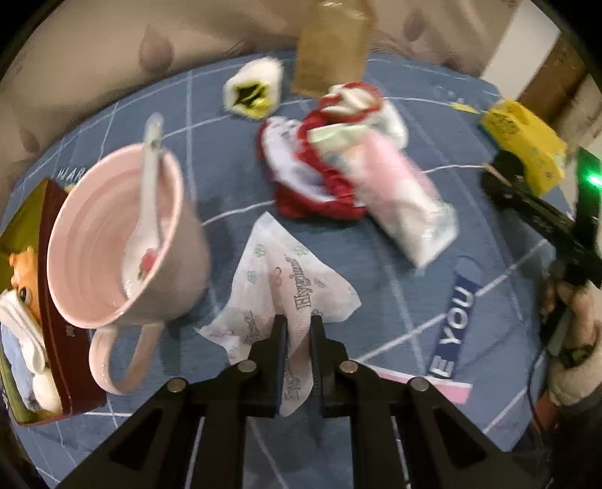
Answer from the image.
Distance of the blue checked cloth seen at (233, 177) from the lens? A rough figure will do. around 0.18 m
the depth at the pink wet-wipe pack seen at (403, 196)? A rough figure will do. around 0.13 m
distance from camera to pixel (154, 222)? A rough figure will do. around 0.11 m
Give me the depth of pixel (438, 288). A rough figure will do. around 0.16 m
